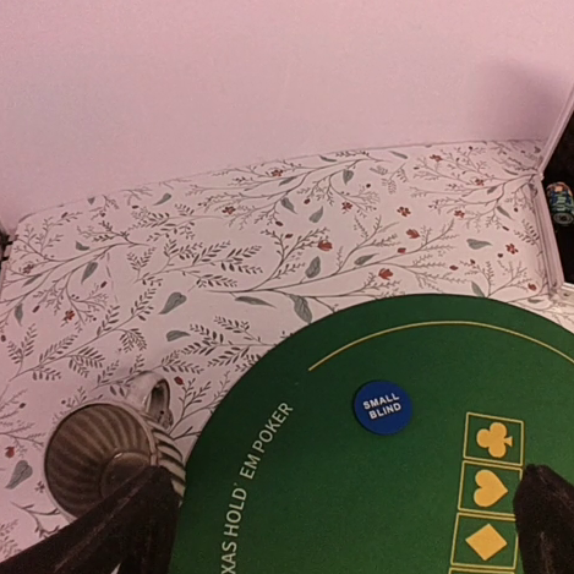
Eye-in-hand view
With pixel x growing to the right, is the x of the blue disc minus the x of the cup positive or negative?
Positive
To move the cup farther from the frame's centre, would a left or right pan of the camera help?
Right
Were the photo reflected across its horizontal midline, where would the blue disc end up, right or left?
Right
